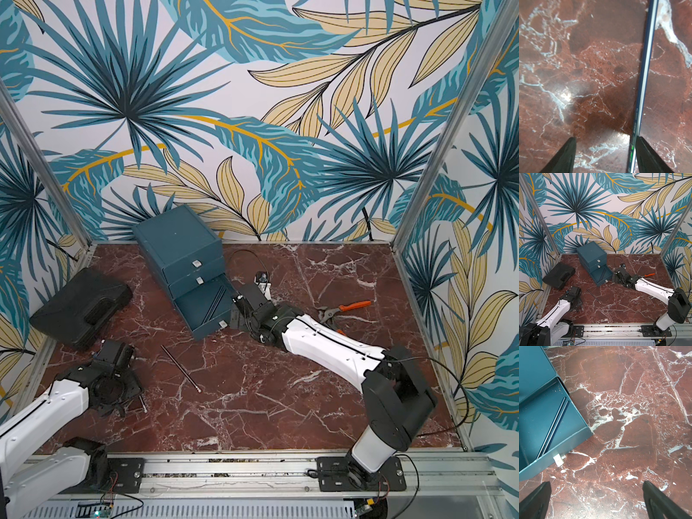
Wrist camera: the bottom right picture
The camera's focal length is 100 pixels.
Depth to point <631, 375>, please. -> 285 millimeters
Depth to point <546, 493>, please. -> 84 millimeters
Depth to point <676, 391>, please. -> 266 millimeters
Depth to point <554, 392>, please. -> 276 millimeters
